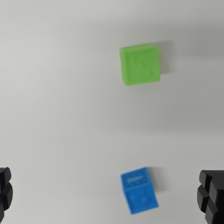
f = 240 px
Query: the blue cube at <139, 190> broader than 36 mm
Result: Yes
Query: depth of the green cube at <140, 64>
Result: Maybe 361 mm.
